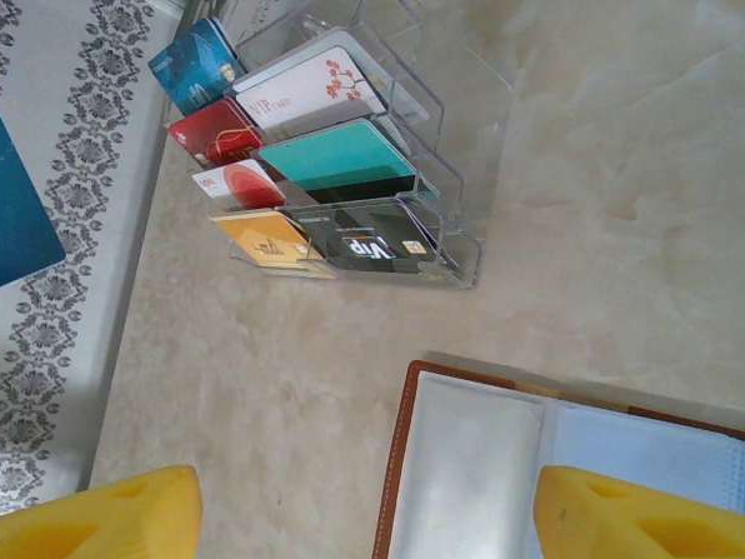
Operator: Report fingertip-to-blue credit card near (11,238) range.
Robot: About 0.182 metres.
